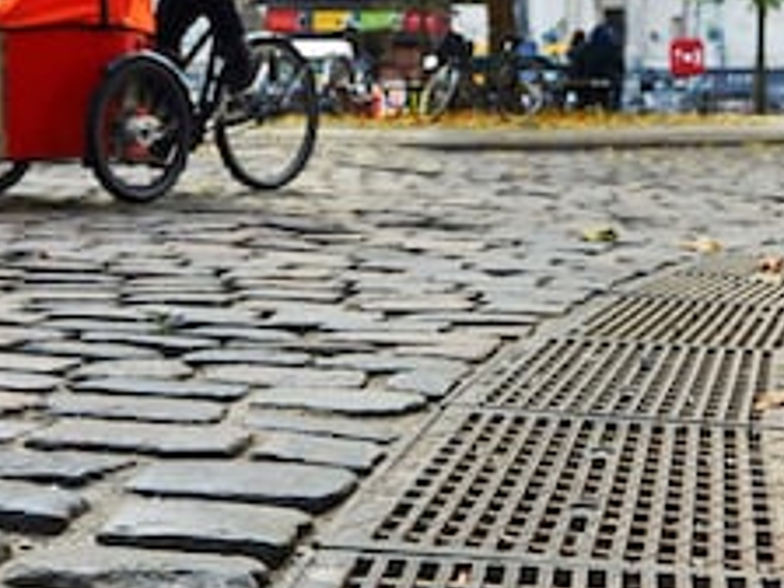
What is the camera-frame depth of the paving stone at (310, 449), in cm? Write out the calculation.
Edges: (252, 445), (381, 457)
Physical span across the view ≈ 25.7 cm
Apparent span = √((381 − 252)² + (457 − 445)²) = 130 px
Focal length ≈ 1760 px
Depth = focal length × physical span / apparent span = 1760 × 25.7 / 130 = 347.9 cm
